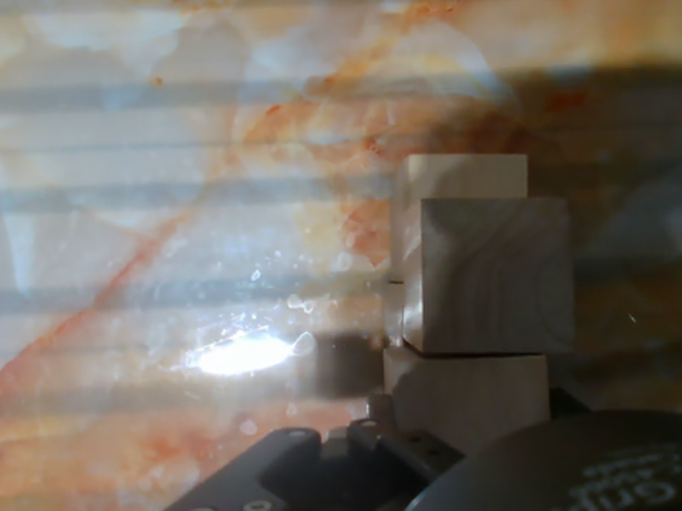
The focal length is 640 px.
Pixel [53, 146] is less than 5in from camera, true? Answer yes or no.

No.

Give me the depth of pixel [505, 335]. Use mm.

196mm.

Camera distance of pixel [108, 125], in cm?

29.4cm.

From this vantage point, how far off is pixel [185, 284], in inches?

11.5in.

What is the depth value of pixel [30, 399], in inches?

11.4in.

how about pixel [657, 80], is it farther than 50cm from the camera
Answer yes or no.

No.

